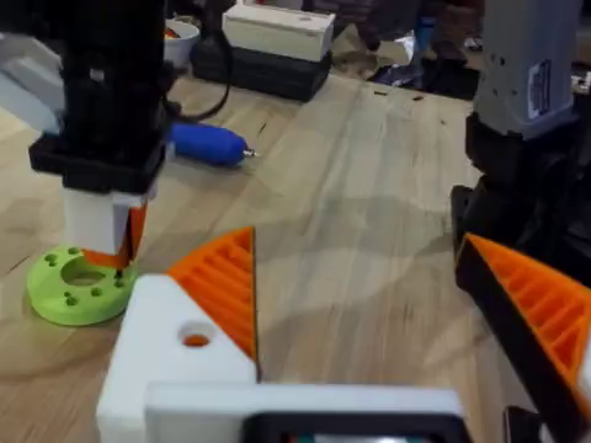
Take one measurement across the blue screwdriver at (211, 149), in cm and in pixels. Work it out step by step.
Physical size ≈ 4.4 cm
Edges: (209, 162), (216, 127)
Size in the image = √((216 - 209)² + (162 - 127)²) = 36 px
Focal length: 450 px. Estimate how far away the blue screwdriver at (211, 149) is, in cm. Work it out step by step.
Distance = focal length · physical size / size in the image = 450 · 4.4 / 36 = 55.0 cm
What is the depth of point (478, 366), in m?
0.357
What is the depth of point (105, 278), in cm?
36.6
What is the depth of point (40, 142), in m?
0.256
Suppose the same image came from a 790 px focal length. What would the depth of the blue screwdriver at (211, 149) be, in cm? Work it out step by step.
Distance = focal length · physical size / size in the image = 790 · 4.4 / 36 = 96.6 cm
